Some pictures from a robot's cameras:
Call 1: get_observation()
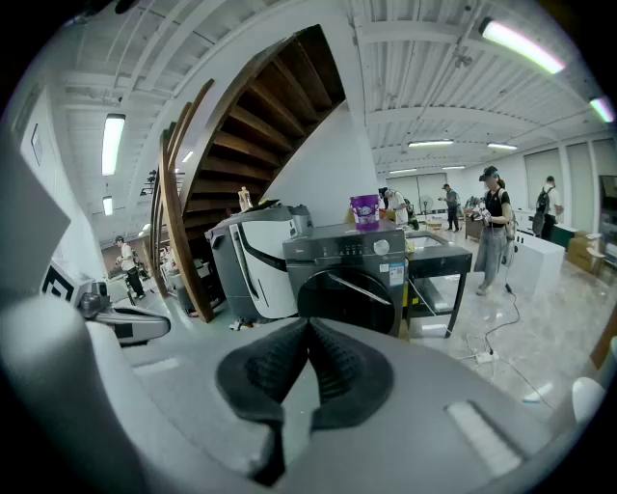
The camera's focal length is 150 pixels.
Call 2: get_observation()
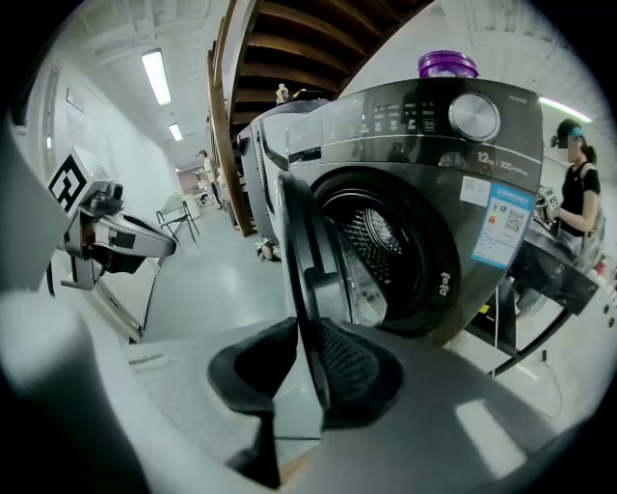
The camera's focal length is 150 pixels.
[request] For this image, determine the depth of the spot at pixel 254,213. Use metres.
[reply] 1.1 metres
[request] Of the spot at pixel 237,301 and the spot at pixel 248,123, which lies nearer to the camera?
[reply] The spot at pixel 237,301
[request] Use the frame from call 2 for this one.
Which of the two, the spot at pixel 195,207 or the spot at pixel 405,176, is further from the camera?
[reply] The spot at pixel 195,207
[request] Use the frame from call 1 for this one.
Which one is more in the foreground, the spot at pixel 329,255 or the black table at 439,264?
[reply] The spot at pixel 329,255
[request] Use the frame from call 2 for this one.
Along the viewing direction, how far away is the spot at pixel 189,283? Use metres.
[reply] 1.2 metres
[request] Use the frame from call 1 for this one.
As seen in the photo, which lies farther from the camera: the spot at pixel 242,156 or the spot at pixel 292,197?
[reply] The spot at pixel 292,197
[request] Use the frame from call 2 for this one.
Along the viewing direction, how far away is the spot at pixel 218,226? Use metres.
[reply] 2.4 metres
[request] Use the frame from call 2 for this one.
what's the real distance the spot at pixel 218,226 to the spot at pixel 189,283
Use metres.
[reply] 1.5 metres
